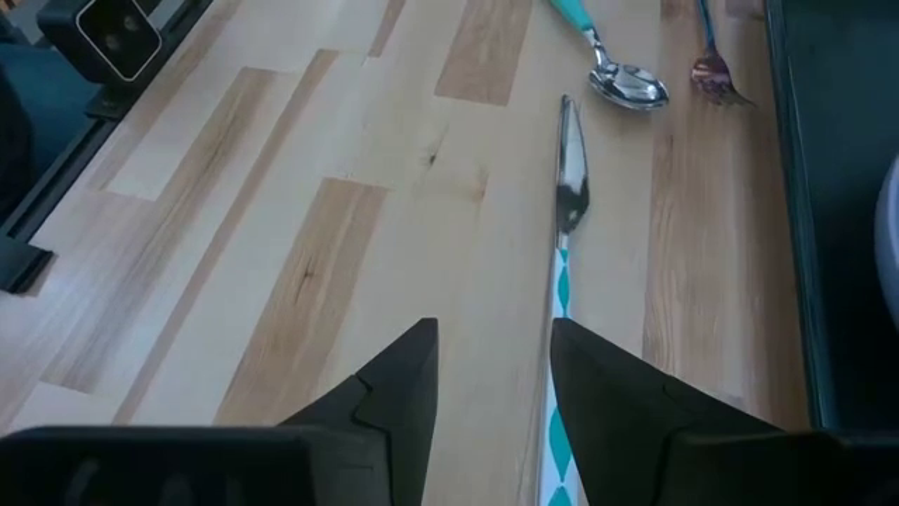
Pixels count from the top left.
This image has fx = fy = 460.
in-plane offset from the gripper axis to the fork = right: 5.9 inches, up: 2.5 inches
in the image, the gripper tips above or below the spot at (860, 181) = below
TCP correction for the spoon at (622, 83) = right: 3.5 inches, up: 2.2 inches
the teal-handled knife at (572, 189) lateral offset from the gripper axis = right: 2.1 inches
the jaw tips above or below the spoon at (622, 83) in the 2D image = below
